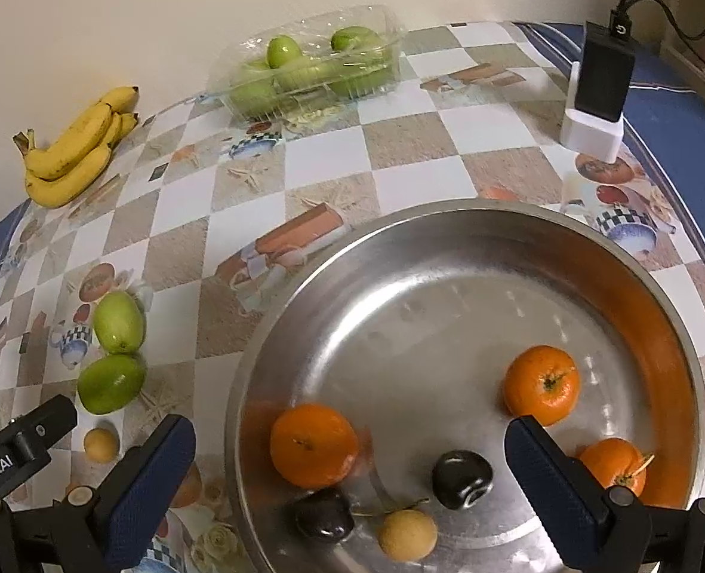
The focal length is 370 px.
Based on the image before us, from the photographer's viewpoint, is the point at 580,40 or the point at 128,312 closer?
the point at 128,312

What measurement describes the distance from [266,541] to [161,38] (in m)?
0.530

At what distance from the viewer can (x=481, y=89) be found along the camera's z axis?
0.952ft

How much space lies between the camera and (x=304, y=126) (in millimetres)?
310

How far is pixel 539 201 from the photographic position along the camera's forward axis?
0.716 feet

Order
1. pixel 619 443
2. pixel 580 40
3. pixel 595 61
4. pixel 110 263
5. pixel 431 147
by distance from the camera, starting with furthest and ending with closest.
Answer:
pixel 580 40 → pixel 110 263 → pixel 431 147 → pixel 595 61 → pixel 619 443

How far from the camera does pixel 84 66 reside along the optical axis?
34.0 centimetres

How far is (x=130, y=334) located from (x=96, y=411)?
0.199 ft

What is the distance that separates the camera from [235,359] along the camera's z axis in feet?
0.700

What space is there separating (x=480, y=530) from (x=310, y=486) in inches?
3.36

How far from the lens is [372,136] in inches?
11.15

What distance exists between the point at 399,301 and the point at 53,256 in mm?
410

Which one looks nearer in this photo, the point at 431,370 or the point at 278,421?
the point at 278,421

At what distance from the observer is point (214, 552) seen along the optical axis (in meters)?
0.155

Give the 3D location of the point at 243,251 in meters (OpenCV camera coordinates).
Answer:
(-0.077, -0.026, 0.253)

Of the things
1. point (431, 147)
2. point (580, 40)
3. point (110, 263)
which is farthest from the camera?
point (580, 40)

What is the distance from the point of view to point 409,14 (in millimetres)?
363

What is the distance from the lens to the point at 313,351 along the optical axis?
194mm

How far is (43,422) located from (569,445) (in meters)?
0.253

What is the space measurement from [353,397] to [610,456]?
13.1 cm

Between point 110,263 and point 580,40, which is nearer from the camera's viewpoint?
point 110,263

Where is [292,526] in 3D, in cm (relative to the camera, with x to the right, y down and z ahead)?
(-2.9, 11.4, 14.6)

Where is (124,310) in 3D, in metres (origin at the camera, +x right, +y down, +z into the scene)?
(-0.158, 0.014, 0.219)
